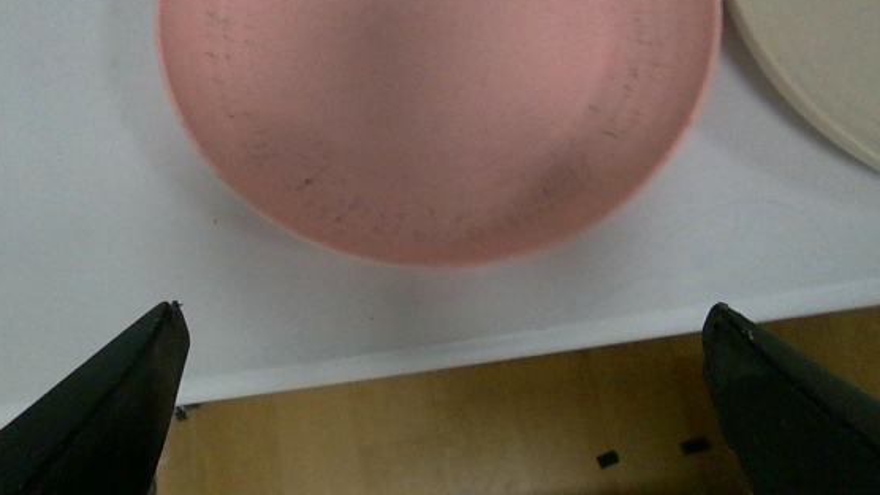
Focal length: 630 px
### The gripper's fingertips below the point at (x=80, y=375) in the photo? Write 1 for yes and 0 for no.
0

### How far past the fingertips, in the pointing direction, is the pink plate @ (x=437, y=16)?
19.6 cm

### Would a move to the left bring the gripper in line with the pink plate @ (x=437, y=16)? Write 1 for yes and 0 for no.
0

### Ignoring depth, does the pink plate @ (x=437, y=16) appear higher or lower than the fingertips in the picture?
higher

